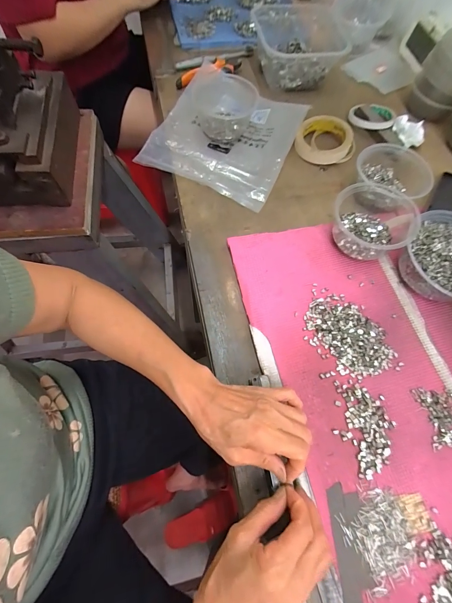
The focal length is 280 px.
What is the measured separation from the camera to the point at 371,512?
0.307 m

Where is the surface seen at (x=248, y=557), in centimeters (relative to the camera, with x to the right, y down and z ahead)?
(1.9, 21.2, 23.6)

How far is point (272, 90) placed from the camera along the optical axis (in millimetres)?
584

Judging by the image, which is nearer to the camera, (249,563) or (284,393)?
(249,563)

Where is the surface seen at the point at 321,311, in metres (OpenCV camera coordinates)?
(0.131, 0.013, 0.392)

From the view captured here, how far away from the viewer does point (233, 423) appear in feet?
0.889

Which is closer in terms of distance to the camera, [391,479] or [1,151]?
[391,479]

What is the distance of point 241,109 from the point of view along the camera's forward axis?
52.4 cm

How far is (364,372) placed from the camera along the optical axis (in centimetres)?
36.3

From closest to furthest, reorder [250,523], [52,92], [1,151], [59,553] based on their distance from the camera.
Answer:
[250,523] < [59,553] < [1,151] < [52,92]

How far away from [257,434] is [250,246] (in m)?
0.262

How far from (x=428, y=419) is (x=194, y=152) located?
52.8cm

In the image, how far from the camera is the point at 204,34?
621 millimetres

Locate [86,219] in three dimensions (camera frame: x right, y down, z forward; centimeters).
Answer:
(-24.0, -14.2, 48.9)

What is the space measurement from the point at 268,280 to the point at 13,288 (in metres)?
0.297

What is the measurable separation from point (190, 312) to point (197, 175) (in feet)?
2.187

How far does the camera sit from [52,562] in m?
0.341

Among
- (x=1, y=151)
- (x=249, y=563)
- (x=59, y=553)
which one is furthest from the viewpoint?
(x=1, y=151)

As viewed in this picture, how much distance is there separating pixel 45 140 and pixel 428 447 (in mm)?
656

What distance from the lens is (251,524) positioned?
258 millimetres

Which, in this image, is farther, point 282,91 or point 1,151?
point 282,91

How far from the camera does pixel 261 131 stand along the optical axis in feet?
1.731

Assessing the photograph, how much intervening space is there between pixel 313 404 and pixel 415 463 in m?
0.129
